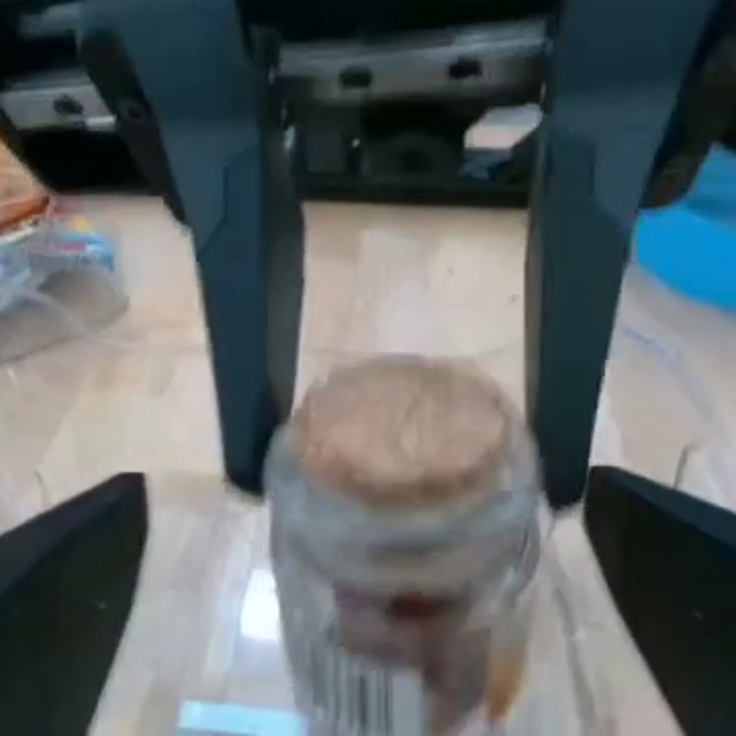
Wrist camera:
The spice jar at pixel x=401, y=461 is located 3 centimetres from the end effector's fingertips.
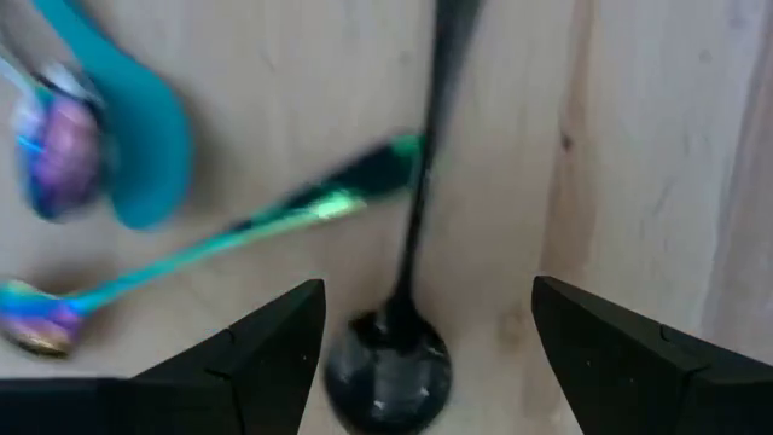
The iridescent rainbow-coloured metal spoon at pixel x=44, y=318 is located 13 centimetres from the end effector's fingertips.
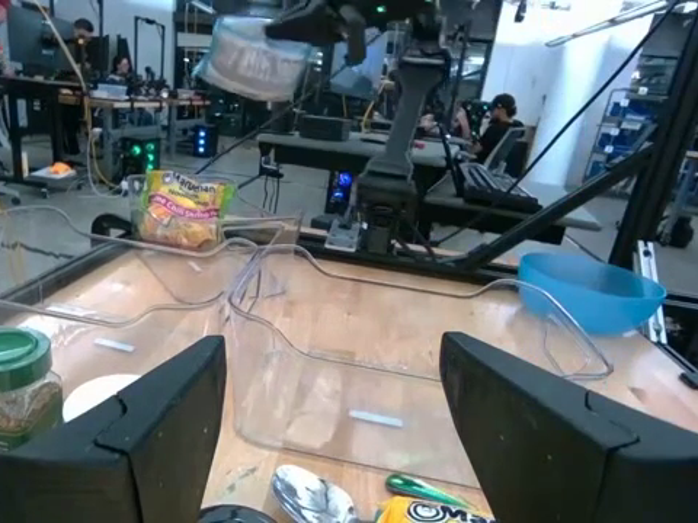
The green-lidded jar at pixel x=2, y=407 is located 20 centimetres from the end effector's fingertips.
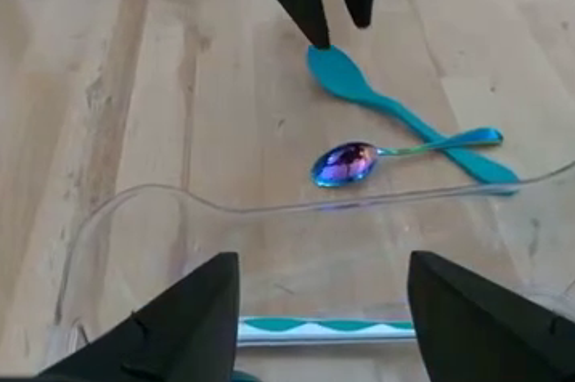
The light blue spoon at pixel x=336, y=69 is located 30 centimetres from the end effector's fingertips.
